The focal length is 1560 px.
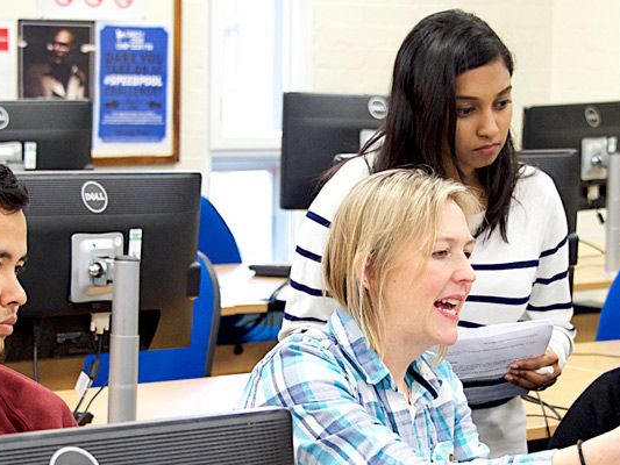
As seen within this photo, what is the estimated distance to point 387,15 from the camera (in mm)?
5977

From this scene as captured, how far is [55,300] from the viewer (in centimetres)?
246

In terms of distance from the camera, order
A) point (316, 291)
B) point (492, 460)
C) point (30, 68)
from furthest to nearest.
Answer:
point (30, 68) → point (316, 291) → point (492, 460)

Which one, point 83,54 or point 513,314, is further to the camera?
point 83,54

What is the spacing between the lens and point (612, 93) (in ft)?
19.9

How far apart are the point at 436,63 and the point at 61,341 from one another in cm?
75

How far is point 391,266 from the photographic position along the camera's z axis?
173 cm

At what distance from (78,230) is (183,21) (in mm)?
3278

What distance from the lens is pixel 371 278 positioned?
1750 mm

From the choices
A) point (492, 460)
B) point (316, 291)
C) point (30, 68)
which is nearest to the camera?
point (492, 460)

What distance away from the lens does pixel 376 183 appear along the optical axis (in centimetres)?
178

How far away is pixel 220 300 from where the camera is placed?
137 inches

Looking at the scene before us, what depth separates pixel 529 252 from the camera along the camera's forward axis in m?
2.42

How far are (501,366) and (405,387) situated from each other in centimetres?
52

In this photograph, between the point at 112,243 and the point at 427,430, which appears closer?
the point at 427,430

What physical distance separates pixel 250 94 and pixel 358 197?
13.8 feet

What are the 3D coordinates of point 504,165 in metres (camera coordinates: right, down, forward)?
(0.30, -0.10, 2.43)

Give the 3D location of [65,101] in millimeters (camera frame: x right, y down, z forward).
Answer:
(-561, -301, 3624)

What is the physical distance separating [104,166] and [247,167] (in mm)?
613

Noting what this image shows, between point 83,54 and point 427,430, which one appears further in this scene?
point 83,54

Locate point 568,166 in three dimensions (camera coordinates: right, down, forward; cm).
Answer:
(59, -15, 353)

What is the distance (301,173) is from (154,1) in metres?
1.91

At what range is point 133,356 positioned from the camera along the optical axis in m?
2.42
